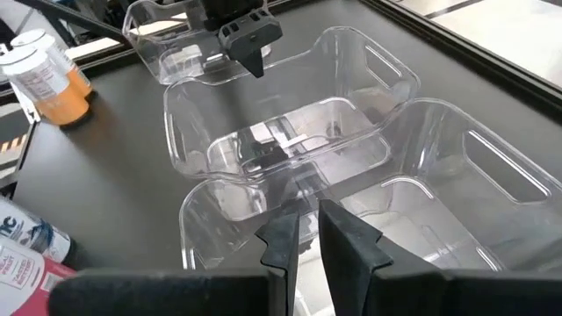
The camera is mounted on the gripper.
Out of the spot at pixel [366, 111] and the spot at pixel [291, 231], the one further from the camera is the spot at pixel [366, 111].
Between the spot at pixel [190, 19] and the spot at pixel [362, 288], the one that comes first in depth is the spot at pixel [362, 288].
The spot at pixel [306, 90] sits 472 mm from the camera.
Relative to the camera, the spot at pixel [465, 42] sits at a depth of 466 mm.
